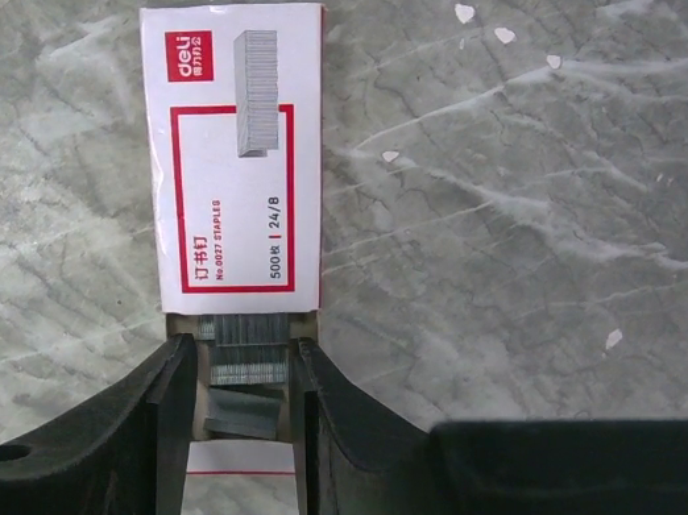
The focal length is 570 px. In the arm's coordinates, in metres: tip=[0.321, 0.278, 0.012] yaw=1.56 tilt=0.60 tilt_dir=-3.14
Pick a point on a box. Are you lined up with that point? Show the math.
Box: at (231, 54)
Spot straight below the gripper: (241, 346)
Offset right in the picture ≈ -0.001 m
Offset up in the picture ≈ 0.071 m
Picture right, in the arm's axes = (cos(yaw), sin(yaw)) = (cos(1.56), sin(1.56)) = (0.011, 1.000)
Picture up, in the arm's axes = (-sin(yaw), cos(yaw)) = (-1.000, 0.011)
Move = offset right · picture right + offset up · picture up = -0.001 · (0.011, 1.000) + 0.071 · (-1.000, 0.011) = (-0.071, 0.000) m
Target = tip + move = (0.321, 0.278) + (-0.071, 0.000) = (0.250, 0.278) m
Length of the move = √((-0.071)² + 0.000²) = 0.071 m
Lined up (within 0.02 m)? 0.071 ≥ 0.02, so no
